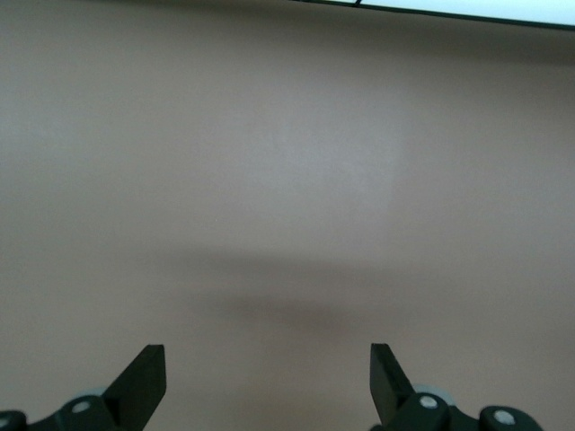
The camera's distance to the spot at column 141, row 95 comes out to 21.5 inches.
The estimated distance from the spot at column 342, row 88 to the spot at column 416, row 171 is 6.8 inches.
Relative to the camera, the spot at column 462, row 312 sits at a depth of 21.8 inches.
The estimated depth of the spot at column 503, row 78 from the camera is 20.7 inches.
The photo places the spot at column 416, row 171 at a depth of 21.2 inches.
